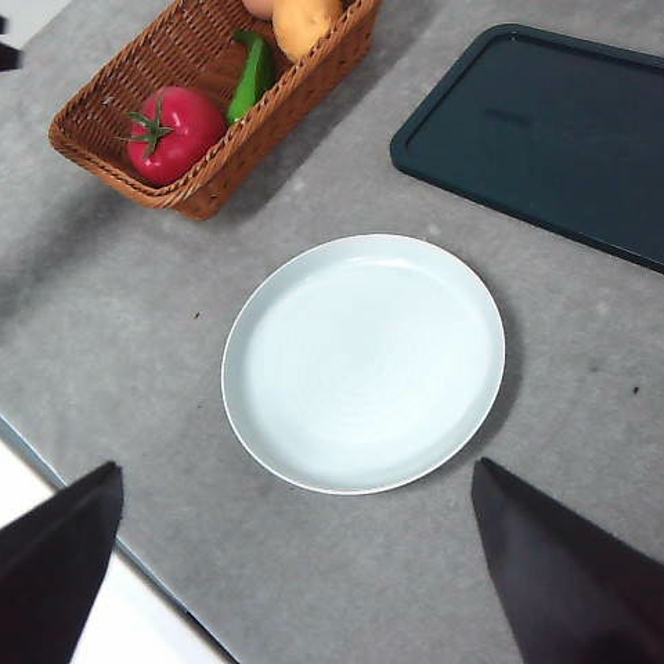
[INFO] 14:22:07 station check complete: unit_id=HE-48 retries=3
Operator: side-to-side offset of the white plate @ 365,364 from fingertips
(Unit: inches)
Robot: Right: 1.8 in.
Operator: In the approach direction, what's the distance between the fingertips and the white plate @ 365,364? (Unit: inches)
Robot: 10.5 in.
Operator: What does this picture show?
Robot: An empty pale plate sits on a grey surface between two dark gripper fingers, with a wicker basket of vegetables and a dark tray behind it.
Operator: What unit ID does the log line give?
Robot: HE-48
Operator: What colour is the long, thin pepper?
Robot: Green
